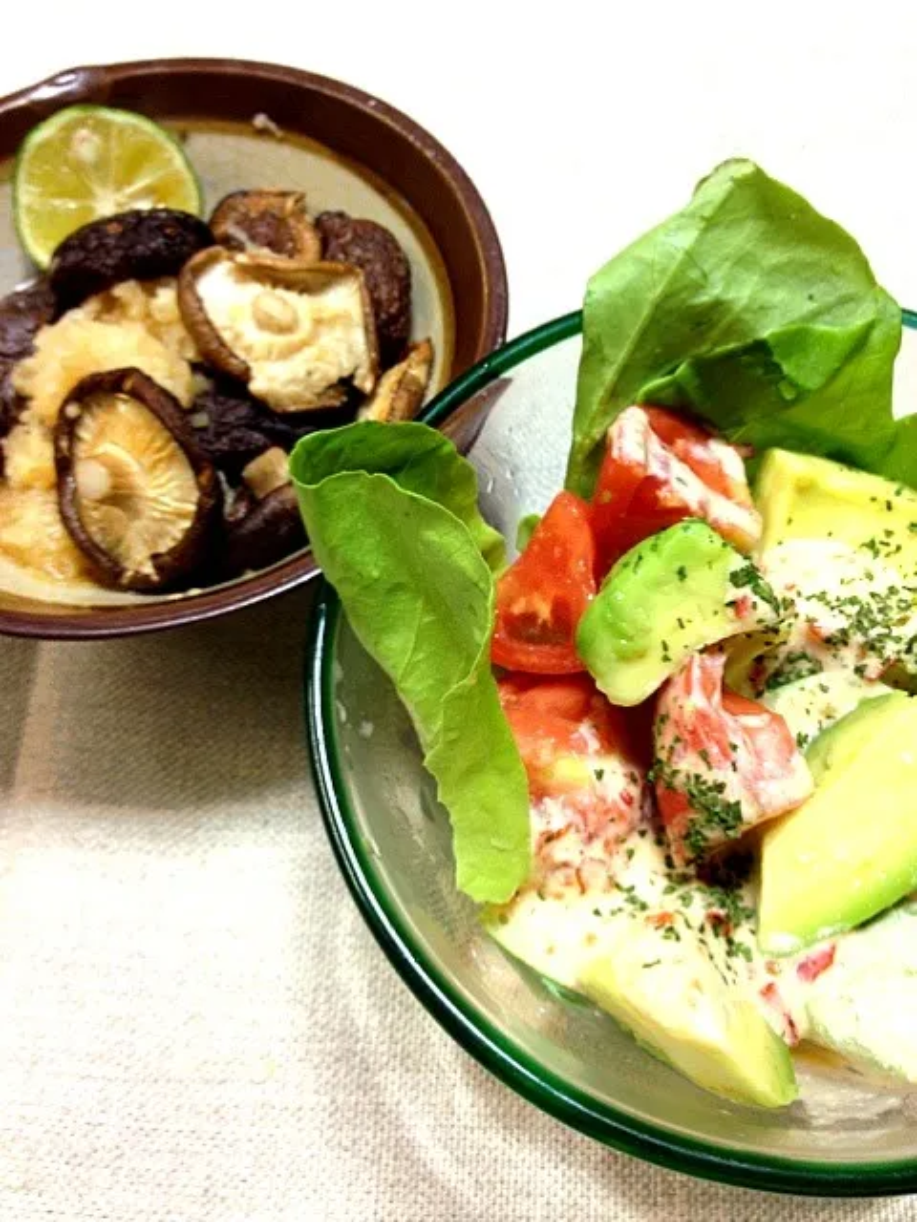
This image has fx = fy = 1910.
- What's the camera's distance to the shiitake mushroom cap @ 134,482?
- Somewhere near 39.8 cm.
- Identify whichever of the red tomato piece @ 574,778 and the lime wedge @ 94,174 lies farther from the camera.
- The lime wedge is more distant.
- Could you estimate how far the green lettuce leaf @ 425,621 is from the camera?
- The depth is 32.7 cm.
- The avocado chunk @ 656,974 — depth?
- I'd say 30.4 cm.
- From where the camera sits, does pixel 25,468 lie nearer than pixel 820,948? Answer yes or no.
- no
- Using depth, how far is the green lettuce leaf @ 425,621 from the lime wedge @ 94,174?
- About 17.5 cm.
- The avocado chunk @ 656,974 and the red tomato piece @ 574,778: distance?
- That's roughly 3.8 cm.
